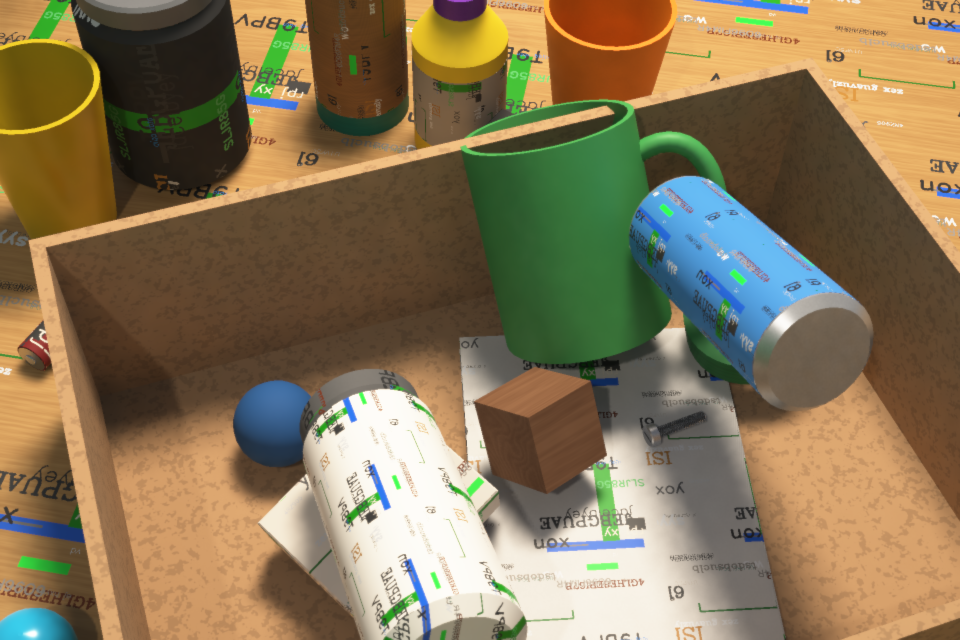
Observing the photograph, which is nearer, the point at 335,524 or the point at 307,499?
the point at 335,524

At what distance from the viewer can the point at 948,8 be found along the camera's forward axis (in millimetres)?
910

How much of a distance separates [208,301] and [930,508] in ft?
1.23

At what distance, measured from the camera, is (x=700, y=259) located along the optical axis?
0.57 meters

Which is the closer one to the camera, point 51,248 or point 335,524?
point 335,524

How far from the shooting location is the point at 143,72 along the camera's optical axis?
0.71 meters

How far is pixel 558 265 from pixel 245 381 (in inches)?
7.33

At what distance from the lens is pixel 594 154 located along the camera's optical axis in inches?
24.12

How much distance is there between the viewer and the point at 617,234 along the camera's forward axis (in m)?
0.63

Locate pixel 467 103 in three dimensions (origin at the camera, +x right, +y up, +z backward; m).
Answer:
(-0.007, 0.124, -0.765)

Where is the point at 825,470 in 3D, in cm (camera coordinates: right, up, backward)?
(17.4, -7.6, -67.4)

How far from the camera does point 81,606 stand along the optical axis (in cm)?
62.5

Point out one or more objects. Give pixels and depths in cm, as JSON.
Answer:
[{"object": "mug", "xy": [573, 235], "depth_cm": 62.2}, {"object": "jar", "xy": [401, 516], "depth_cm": 50.9}]

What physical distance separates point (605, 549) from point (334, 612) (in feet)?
0.43

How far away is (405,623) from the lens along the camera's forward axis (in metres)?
0.47

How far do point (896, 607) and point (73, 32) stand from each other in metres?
0.62

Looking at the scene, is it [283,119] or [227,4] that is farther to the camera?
[283,119]

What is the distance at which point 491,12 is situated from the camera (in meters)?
0.75
